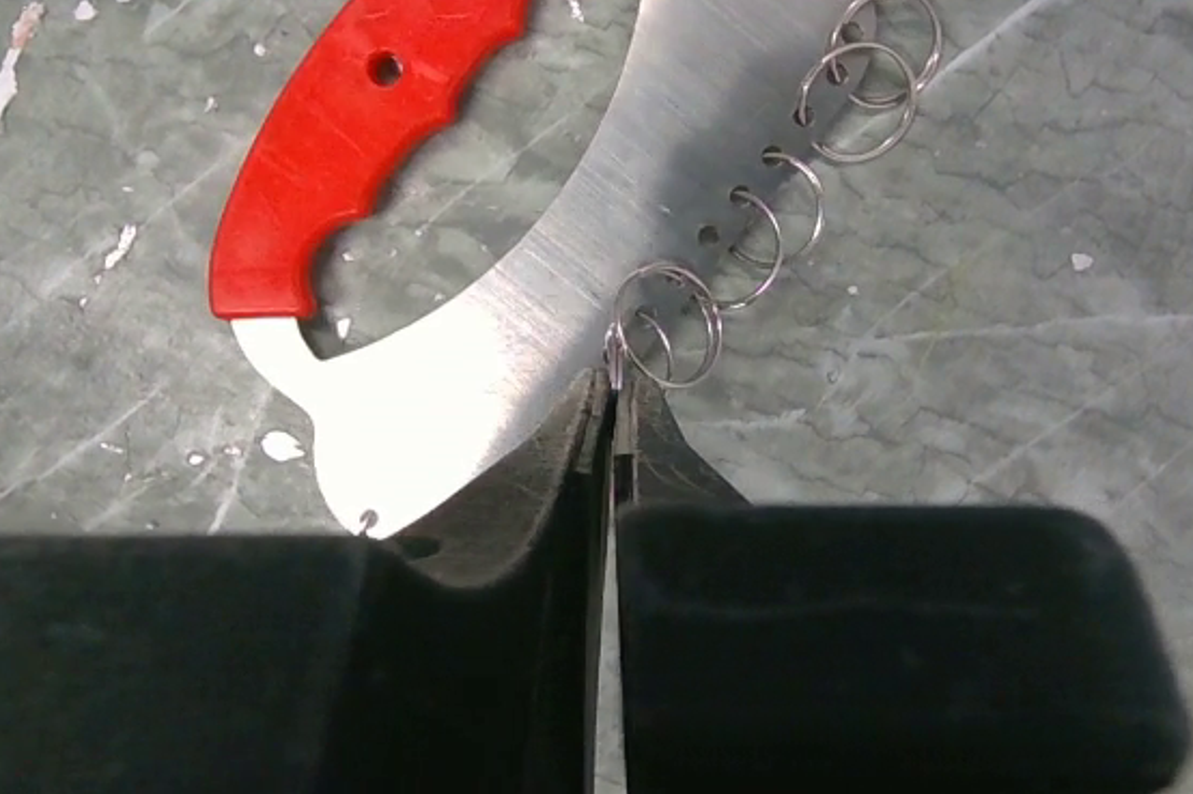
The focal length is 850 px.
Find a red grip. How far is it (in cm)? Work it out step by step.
Position in the image: (380, 84)
Opposite edges: (333, 19), (450, 115)
Apparent size = √((450 − 333)² + (115 − 19)²) = 151 px
True size ≈ 2.9 cm
Depth = focal length × true size ÷ apparent size = 850 × 2.9 ÷ 151 = 16.3 cm
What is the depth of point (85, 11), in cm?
16.8
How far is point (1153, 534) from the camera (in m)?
0.181
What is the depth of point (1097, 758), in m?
0.028
